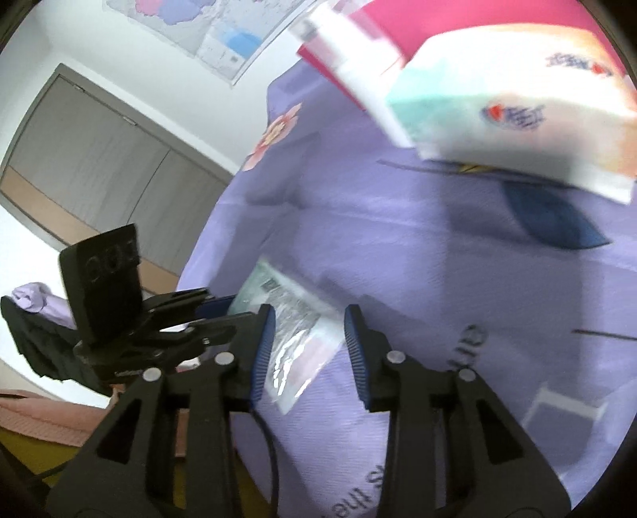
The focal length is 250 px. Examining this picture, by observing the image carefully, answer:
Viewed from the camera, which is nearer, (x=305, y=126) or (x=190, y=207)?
(x=305, y=126)

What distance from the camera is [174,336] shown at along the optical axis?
0.453ft

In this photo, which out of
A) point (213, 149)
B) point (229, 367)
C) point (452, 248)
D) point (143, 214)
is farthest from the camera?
point (213, 149)

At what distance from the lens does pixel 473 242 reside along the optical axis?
3.50 inches

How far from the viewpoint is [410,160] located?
0.14m

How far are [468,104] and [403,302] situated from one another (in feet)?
0.29

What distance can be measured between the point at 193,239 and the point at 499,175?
4.680 ft

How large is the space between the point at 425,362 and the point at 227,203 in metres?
0.39

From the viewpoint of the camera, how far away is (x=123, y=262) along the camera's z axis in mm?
159

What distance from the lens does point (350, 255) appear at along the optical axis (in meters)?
0.14

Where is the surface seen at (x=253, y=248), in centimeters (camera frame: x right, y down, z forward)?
(-5.7, -0.3, 24.9)

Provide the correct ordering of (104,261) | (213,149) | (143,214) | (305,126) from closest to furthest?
(104,261) < (305,126) < (143,214) < (213,149)

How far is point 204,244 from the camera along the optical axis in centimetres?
39.8

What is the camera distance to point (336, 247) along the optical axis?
0.16 meters

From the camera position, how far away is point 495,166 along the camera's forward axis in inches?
3.09

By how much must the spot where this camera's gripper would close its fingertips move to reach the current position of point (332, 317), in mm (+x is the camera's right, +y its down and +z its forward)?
(12, 0, 1)

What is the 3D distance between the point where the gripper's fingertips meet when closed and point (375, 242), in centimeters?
5.5

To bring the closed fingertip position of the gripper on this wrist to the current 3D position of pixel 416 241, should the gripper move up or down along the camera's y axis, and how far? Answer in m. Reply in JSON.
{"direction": "up", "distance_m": 0.041}

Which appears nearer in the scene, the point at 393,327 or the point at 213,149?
the point at 393,327

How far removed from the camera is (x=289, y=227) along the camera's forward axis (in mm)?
213

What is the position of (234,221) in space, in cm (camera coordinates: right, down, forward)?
(-10.6, -4.2, 33.6)

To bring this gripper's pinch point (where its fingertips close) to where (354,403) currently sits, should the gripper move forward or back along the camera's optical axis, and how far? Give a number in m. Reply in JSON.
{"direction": "back", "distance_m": 0.031}

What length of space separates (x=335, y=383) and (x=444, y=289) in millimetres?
70

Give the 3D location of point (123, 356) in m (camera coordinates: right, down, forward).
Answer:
(-0.128, 0.073, 0.121)

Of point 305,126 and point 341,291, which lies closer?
point 341,291

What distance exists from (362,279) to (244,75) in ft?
2.23

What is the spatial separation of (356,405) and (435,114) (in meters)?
0.13
